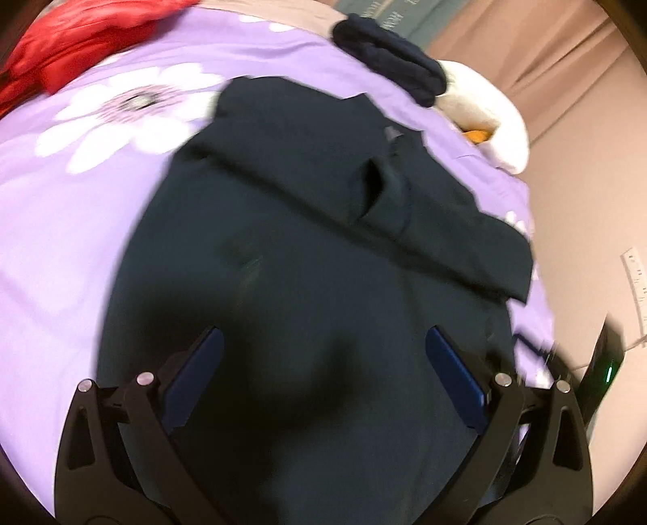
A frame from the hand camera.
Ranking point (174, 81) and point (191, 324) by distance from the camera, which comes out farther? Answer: point (174, 81)
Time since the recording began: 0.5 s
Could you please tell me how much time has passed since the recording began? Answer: 0.5 s
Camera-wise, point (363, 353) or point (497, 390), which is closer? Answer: point (497, 390)
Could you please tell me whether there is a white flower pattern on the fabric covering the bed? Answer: Yes, there is.
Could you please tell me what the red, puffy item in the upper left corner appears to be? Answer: A puffy jacket or similar garment
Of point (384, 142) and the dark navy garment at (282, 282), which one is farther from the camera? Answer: point (384, 142)
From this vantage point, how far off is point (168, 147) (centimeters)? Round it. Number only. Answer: 21
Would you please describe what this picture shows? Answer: A dark collared garment lies spread out on a purple floral bedsheet, with two gripper jaws in front of it and a red puffy item and other soft items around the edges.
